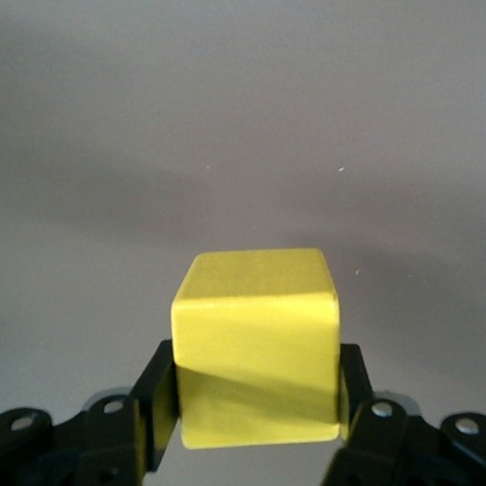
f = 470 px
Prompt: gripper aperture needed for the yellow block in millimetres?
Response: 51

